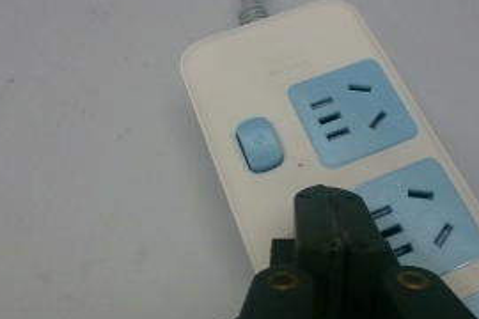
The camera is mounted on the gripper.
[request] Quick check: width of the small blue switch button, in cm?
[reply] 1 centimetre
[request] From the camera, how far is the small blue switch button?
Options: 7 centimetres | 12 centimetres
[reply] 12 centimetres
